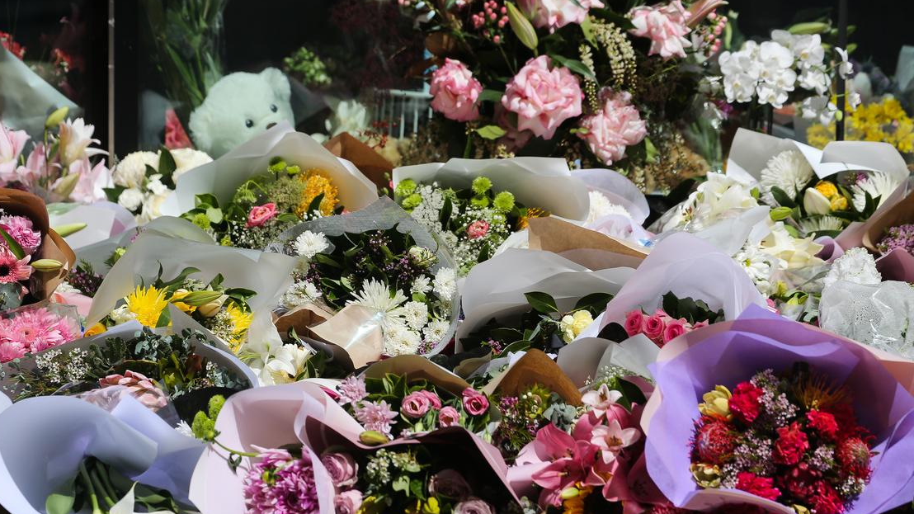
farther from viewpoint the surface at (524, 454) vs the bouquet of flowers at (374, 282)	The bouquet of flowers at (374, 282)
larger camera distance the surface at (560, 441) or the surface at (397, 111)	The surface at (397, 111)
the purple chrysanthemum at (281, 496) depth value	1.4 m
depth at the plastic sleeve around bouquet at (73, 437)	1.4 m
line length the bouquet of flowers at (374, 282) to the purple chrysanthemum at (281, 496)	0.4 m
